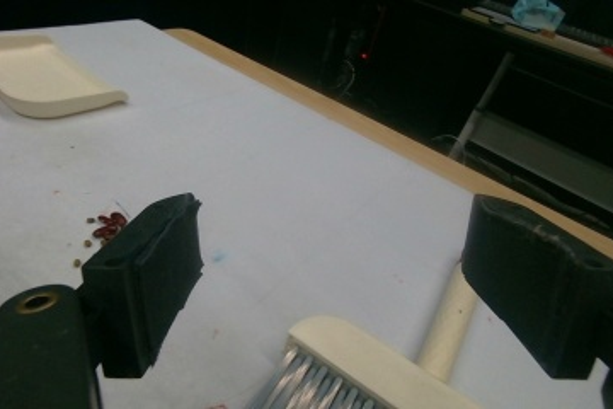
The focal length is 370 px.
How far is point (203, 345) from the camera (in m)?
0.216
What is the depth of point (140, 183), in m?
0.311
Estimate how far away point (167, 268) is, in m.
0.079
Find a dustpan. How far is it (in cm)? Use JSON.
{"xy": [17, 69], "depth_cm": 40.9}
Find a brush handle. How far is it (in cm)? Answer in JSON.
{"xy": [446, 333], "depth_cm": 25.8}
